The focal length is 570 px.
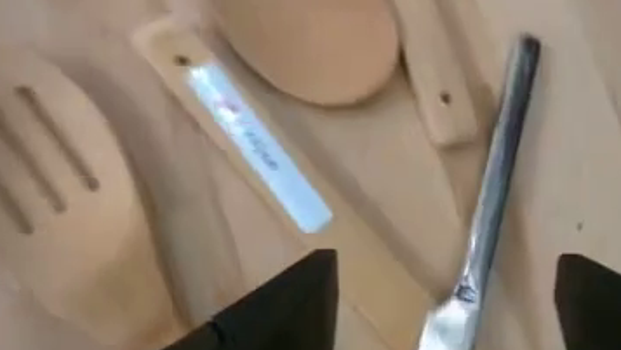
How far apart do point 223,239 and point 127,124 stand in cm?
5.5

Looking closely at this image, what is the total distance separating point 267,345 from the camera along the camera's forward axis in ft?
0.230

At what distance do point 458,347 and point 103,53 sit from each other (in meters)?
0.171

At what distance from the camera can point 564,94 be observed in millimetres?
230

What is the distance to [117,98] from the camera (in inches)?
8.74

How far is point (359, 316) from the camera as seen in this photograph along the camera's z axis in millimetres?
203

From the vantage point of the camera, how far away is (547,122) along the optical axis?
226 mm

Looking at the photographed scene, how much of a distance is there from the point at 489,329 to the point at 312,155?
0.309 ft

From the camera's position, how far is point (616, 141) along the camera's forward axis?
22.5cm

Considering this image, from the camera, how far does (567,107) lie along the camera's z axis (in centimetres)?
22.8

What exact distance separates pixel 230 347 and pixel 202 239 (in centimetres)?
14.2

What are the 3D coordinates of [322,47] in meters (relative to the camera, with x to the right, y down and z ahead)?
(0.006, -0.049, 0.223)

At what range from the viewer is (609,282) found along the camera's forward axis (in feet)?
0.272

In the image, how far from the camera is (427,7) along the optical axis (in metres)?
0.233

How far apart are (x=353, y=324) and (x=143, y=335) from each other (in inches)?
2.82

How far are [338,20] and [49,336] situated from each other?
153mm

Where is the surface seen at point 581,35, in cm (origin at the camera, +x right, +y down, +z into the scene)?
(12.1, -6.2, 23.7)

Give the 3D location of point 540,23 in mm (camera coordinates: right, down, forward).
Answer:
(101, -67, 238)
